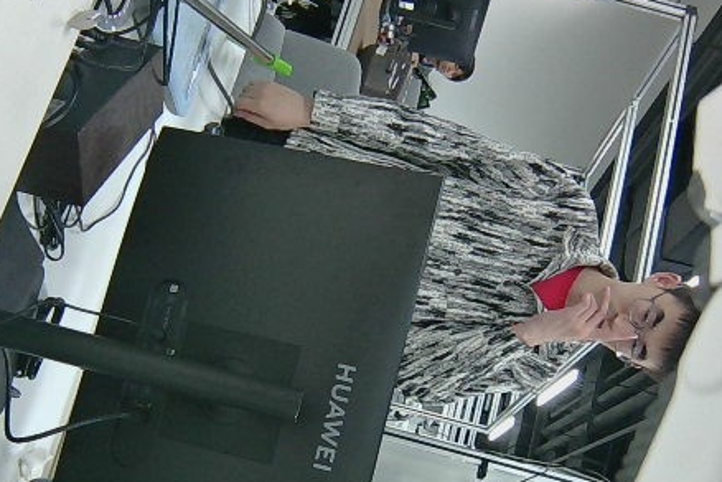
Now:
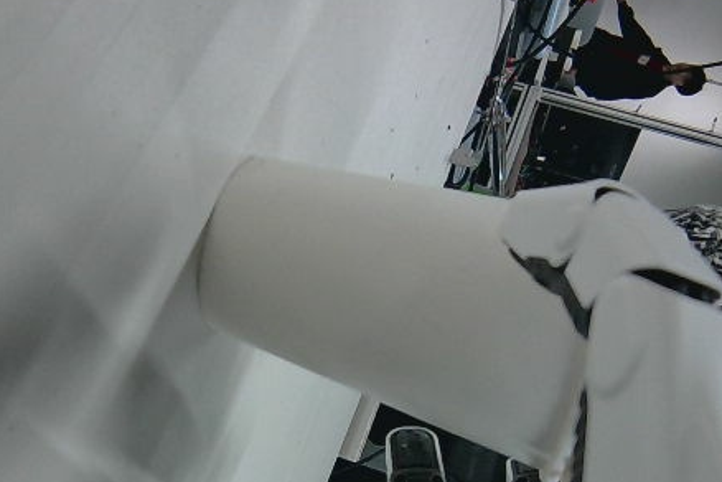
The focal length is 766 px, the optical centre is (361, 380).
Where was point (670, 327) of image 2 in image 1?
moved
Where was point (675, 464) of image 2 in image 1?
moved
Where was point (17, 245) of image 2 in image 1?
out of view
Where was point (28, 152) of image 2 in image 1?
out of view
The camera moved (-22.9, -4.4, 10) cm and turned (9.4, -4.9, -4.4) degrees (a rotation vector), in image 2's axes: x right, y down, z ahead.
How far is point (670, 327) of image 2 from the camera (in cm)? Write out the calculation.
Same point in image 1: it moved, so can't triangulate
Depth by eye: about 8.7 cm
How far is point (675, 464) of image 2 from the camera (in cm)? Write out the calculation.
Same point in image 1: it moved, so can't triangulate
Depth by eye: about 8.0 cm
